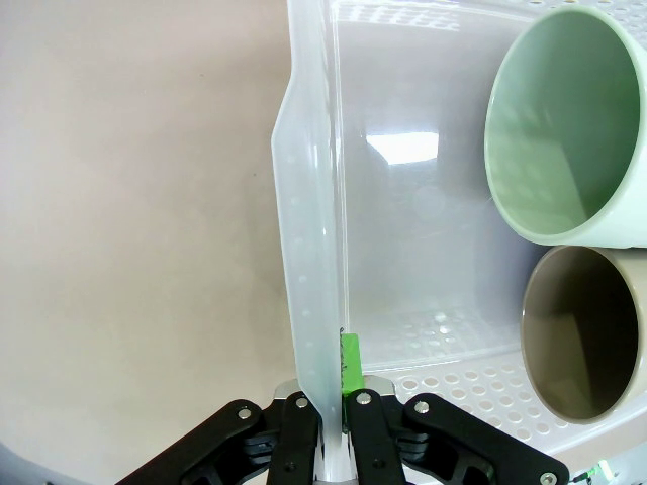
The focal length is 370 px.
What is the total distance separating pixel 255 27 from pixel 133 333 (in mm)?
187

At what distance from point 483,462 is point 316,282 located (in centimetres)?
6.3

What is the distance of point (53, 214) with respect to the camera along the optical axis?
0.174 m

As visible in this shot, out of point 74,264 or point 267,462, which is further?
point 74,264

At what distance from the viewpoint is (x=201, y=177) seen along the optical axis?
168 mm

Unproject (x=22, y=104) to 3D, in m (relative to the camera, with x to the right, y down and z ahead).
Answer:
(-0.174, -0.083, 0.148)

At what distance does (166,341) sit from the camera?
20.5 centimetres

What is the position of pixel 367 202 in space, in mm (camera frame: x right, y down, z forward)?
(21, -22, 173)

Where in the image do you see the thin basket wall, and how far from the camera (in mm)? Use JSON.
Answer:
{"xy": [309, 202], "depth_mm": 86}

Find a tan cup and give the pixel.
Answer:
[586,334]

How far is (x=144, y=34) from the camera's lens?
0.140 metres

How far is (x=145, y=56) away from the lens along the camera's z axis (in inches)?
5.67

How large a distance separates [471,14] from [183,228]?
17.6cm

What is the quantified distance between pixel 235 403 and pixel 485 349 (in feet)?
0.541

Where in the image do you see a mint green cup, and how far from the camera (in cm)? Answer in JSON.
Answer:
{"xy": [566, 120], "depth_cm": 13.8}

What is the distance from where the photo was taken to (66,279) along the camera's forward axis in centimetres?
19.0

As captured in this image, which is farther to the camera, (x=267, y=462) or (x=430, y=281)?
(x=430, y=281)

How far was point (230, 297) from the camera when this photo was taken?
0.192 m

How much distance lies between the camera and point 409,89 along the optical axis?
14.8 cm
